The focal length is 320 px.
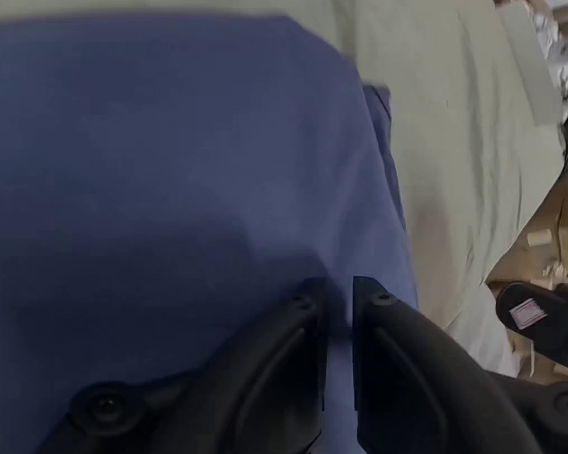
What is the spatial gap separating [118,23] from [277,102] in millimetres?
78

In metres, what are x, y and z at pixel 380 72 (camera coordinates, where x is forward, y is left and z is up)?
(0.190, -0.065, 0.105)

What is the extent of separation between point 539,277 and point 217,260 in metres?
1.411

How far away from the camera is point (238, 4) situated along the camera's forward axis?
132mm

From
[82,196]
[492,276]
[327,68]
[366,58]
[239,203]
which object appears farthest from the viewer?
[492,276]

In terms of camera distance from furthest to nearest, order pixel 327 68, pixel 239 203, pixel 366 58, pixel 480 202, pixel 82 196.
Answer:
pixel 480 202 > pixel 366 58 > pixel 327 68 > pixel 239 203 > pixel 82 196

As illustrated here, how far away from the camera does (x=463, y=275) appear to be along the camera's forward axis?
24.6cm

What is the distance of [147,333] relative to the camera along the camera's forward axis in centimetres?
10.2

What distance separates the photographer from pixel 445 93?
244 millimetres

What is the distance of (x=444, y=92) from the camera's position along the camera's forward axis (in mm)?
243

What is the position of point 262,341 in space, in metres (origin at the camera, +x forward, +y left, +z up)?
(0.082, 0.006, -0.030)

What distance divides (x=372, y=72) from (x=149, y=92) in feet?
0.481

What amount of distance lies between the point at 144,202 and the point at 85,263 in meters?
0.029

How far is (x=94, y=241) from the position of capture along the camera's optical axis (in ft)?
0.310

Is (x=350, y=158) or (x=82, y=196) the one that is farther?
(x=350, y=158)

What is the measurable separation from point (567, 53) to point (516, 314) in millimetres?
629

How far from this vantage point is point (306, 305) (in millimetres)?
98

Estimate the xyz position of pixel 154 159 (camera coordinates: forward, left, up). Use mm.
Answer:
(105, 46, 22)

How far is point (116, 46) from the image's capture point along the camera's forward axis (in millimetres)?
97

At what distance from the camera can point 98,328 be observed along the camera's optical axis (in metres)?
0.094

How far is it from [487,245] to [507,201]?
0.089 m

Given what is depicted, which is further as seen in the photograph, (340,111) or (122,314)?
(340,111)

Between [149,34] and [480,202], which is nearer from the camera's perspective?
[149,34]
